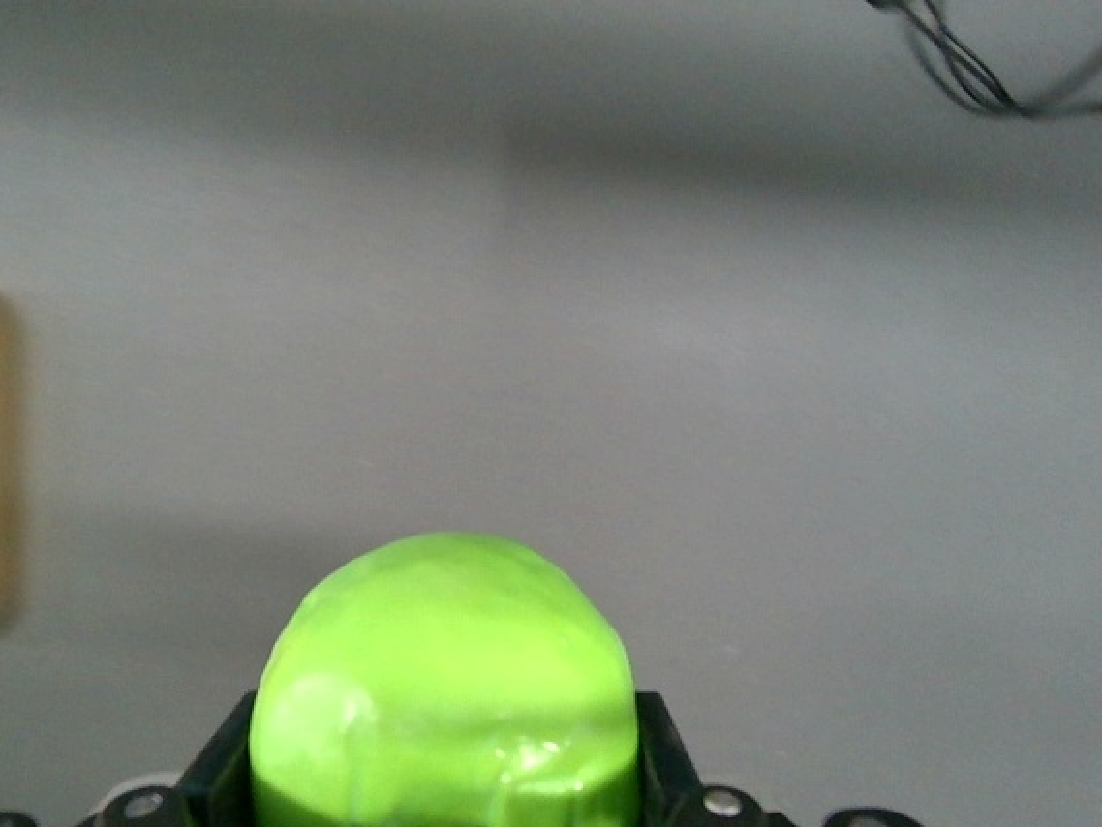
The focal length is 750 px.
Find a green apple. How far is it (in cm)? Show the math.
Location: (446, 725)
Opposite edges: (250, 731), (636, 731)
Size in pixels = 636 - 250 = 386 px
Physical size ≈ 6.8 cm
Distance = focal length × physical size / size in pixels = 750 × 6.8 / 386 = 13.2 cm
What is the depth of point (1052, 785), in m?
0.536
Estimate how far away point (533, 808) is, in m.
0.123
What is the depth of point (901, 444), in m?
0.511
